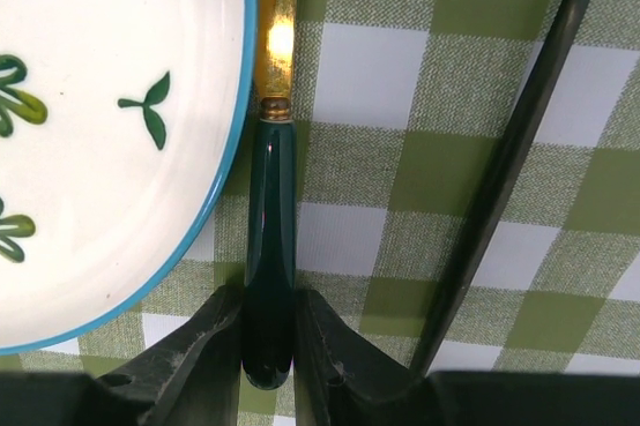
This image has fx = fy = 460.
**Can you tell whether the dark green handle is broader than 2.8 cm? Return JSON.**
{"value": false}

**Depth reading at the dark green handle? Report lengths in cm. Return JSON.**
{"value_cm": 11.5}

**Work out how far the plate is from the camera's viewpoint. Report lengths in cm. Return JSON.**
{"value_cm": 11.1}

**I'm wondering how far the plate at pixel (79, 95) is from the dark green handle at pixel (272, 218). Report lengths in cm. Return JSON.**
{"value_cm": 5.6}

